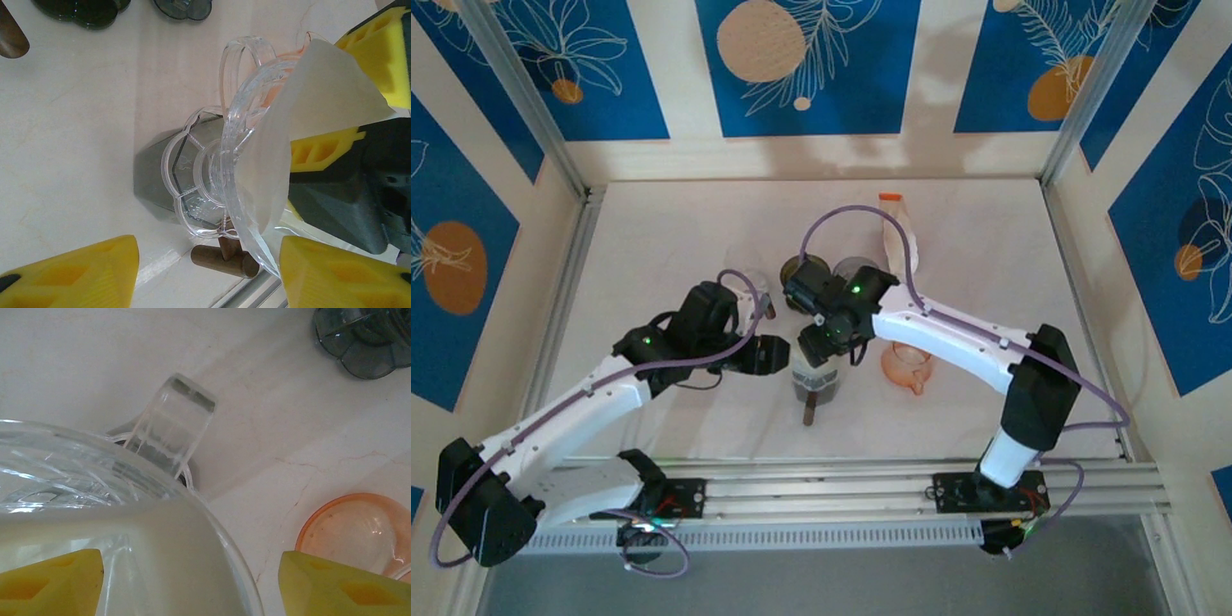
(1) Teleop check — nudging the hand 2 inches forward, would it still be short of the orange translucent cup seen at (355, 531)? Return JSON.
Solution: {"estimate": true}
(2) What is the lateral distance, with direction, from the gripper tips to the orange translucent cup seen at (355, 531) (inches)? Return JSON. Use signs: + is right.
Solution: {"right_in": 5.6}
